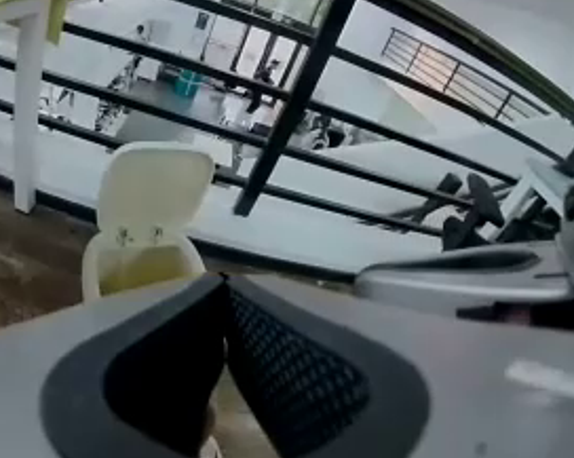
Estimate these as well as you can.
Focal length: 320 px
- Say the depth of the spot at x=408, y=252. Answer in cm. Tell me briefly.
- The camera is 156.3 centimeters from the spot at x=408, y=252.
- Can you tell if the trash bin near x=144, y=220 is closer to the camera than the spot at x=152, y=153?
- Nope
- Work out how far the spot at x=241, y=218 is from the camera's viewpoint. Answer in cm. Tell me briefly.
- Estimated at 121.6 centimeters.
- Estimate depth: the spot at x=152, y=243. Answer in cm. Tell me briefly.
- The spot at x=152, y=243 sits about 61.0 centimeters away.
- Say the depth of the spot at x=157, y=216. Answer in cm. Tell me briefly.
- Maybe 57.0 centimeters.
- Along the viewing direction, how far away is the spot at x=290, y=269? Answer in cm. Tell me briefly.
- Roughly 124.6 centimeters.
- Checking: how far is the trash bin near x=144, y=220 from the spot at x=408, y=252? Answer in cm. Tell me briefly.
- I get 130.5 centimeters.
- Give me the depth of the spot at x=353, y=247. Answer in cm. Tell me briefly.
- Roughly 140.6 centimeters.
